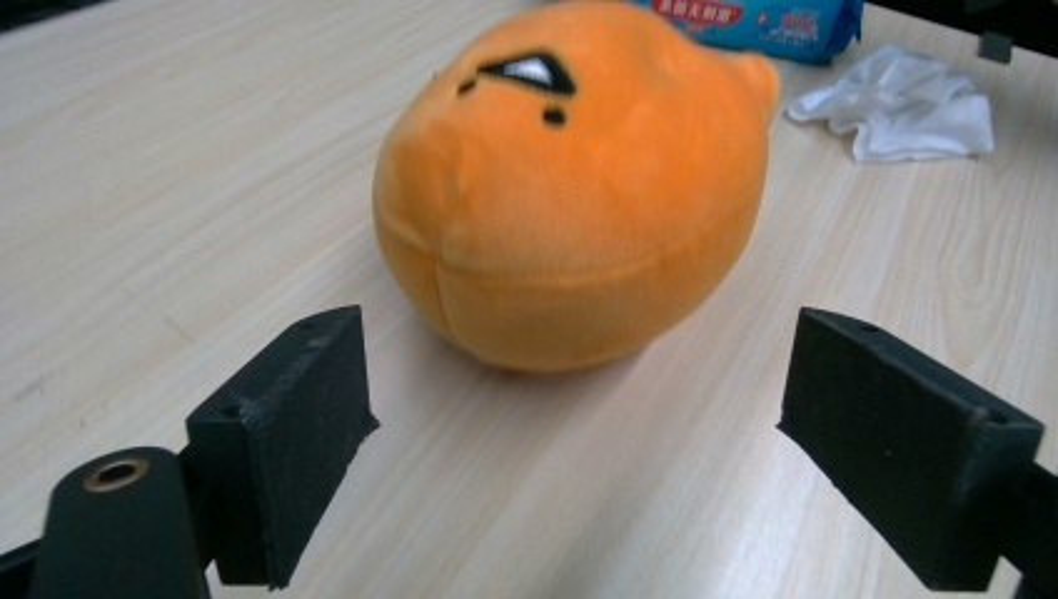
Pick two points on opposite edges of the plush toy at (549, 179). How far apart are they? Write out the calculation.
Real span: about 11.0 cm
Opposite edges: (398, 120), (739, 255)
Span in pixels = sqrt((739 - 398)^2 + (255 - 120)^2) = 367 px
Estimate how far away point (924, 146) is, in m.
0.307
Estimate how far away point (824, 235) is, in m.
0.263
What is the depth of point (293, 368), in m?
0.074
